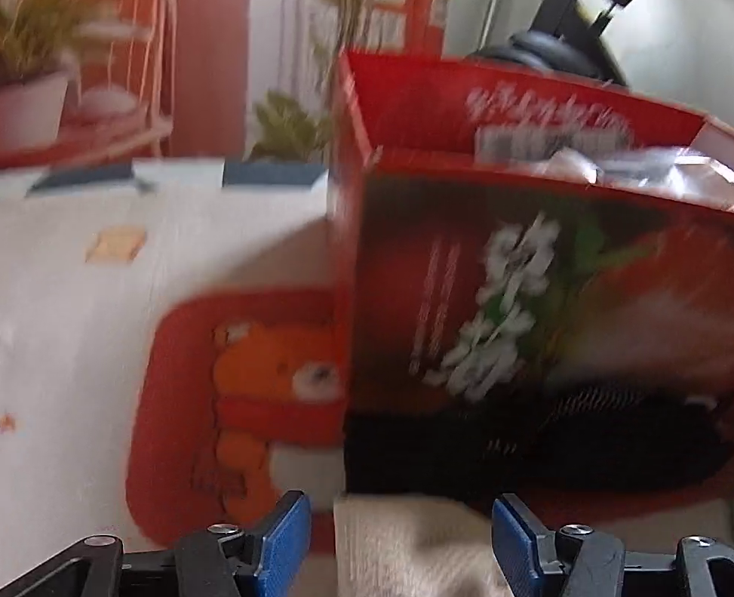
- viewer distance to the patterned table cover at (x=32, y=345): 28.3 cm.
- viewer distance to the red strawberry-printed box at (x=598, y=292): 22.0 cm.
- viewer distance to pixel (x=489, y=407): 25.4 cm.
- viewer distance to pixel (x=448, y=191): 19.2 cm.
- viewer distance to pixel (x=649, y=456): 23.1 cm.
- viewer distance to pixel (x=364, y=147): 19.8 cm.
